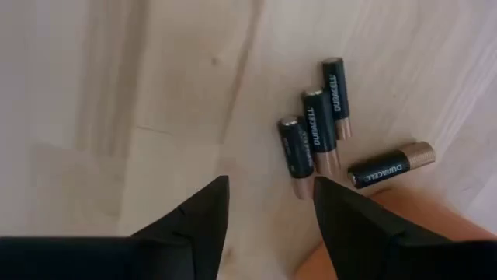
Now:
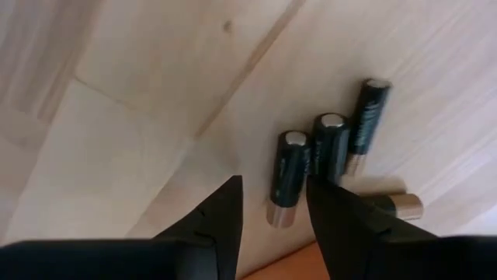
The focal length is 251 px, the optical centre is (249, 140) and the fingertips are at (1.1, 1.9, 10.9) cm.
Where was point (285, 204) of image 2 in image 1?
[301, 174]
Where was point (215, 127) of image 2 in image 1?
[231, 131]
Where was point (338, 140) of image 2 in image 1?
[322, 107]
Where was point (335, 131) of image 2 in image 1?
[317, 100]
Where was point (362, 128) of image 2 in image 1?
[334, 96]
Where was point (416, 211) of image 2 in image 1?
[429, 157]
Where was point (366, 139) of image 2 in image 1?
[340, 104]
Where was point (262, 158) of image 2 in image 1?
[273, 144]
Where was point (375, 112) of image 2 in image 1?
[337, 81]
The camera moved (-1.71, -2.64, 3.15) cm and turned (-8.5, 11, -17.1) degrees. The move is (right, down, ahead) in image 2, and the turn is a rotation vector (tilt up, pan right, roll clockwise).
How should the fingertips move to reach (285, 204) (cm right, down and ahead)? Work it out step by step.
Match in image 1: (301, 174)
Lens distortion: small
With the camera's turn undone = (301, 174) rotated by (8.5, -11, 17.1) degrees = (246, 143)
Parallax in y = 143 − 204 = -61 px
Pixels from centre = 143 − 140 = 3 px
Depth = (focal length × move down − pixels from centre × move ahead) / parallax = (251 × (-2.64) − 3 × 3.15) / (-61) = (-662.64 − 9.45) / (-61) = -672.09 / (-61) = 11.0 cm
Right of the camera = (x − centre x) × depth / focal length = (285 − 249) × 11.0 / 251 = 1.6 cm
Down from the camera = (y − centre y) × depth / focal length = (204 − 140) × 11.0 / 251 = 2.8 cm
Offset = (right, down, depth) − fingertips = (1.6, 2.8, 11.0) − (1.1, 1.9, 10.9) = (0.5, 0.9, 0.1) cm
Would closing now pinch that exact spot? yes
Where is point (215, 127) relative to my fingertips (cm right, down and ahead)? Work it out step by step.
Match in image 1: (231, 131)
Lens distortion: small
With the camera's turn undone = (231, 131) rotated by (8.5, -11, 17.1) degrees = (191, 80)
Parallax in y = 80 − 127 = -47 px
Pixels from centre = 80 − 140 = -60 px
Depth = (focal length × move down − pixels from centre × move ahead) / parallax = (251 × (-2.64) − (-60) × 3.15) / (-47) = (-662.64 − (-189)) / (-47) = -473.64 / (-47) = 10.1 cm
Right of the camera = (x − centre x) × depth / focal length = (215 − 249) × 10.1 / 251 = -1.4 cm
Down from the camera = (y − centre y) × depth / focal length = (127 − 140) × 10.1 / 251 = -0.5 cm
Offset = (right, down, depth) − fingertips = (-1.4, -0.5, 10.1) − (1.1, 1.9, 10.9) = (-2.5, -2.4, -0.8) cm
Would closing now pinch that exact spot? no
